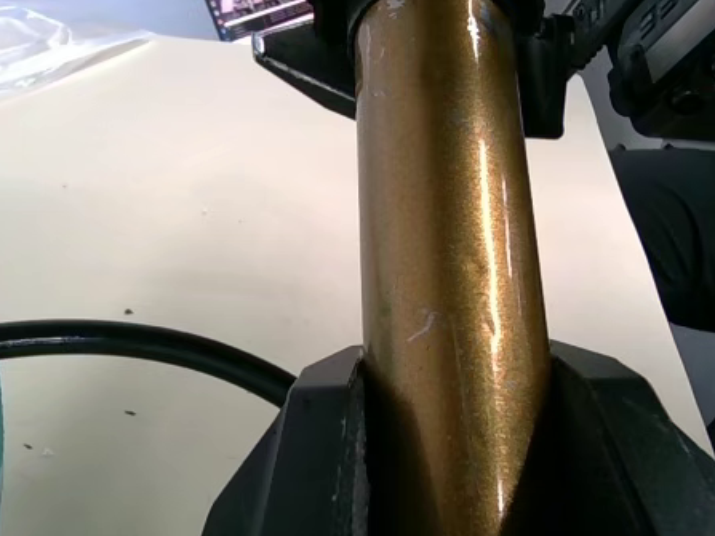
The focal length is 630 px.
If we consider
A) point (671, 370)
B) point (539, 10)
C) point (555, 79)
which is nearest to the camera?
point (539, 10)

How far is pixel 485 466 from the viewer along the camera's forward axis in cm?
7.0

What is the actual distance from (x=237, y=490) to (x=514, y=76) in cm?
7.3

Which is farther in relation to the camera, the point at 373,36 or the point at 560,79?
the point at 560,79

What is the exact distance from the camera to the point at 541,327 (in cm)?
8.2

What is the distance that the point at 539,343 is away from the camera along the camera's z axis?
80mm

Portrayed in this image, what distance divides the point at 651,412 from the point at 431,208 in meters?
0.037

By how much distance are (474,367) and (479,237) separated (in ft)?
0.058

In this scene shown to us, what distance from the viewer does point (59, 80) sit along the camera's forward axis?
46.8cm

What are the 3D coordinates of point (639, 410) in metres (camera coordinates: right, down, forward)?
(0.030, 0.015, 0.066)

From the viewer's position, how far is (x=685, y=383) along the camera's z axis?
0.851 ft

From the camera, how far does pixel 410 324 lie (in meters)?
0.079

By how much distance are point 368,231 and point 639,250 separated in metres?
0.292

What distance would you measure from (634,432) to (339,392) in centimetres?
3.3

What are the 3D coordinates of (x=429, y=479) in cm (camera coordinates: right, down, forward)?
(0.8, 2.4, 7.1)

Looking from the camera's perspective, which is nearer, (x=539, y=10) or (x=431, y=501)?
(x=431, y=501)

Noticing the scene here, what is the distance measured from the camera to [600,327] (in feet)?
0.931

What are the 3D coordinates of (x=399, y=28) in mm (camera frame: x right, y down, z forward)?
(6, -35, 96)

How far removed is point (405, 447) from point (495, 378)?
0.013 m

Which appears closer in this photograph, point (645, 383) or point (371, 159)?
point (645, 383)

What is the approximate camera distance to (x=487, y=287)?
79mm

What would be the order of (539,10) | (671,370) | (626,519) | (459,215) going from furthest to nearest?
1. (671,370)
2. (539,10)
3. (459,215)
4. (626,519)

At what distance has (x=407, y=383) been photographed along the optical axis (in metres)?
0.077
